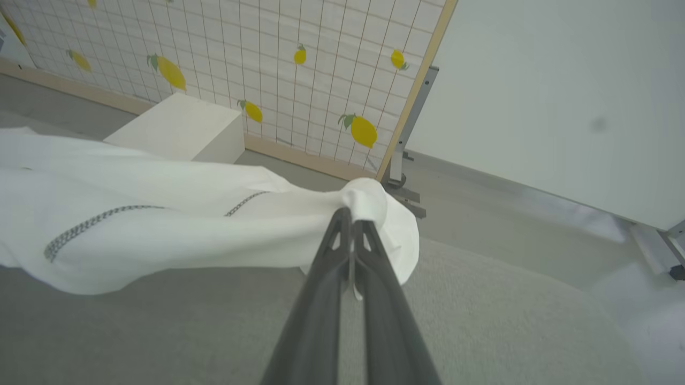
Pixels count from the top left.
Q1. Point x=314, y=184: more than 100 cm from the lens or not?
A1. No

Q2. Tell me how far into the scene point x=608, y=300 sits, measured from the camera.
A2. Roughly 78.0 cm

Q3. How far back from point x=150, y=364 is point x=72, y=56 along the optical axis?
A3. Roughly 60.9 cm

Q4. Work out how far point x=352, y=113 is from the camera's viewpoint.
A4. Roughly 73.2 cm

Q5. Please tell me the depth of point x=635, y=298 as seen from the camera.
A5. Roughly 80.4 cm

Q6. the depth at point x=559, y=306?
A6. Roughly 31.7 cm

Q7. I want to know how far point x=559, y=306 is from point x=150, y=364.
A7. Roughly 42.7 cm

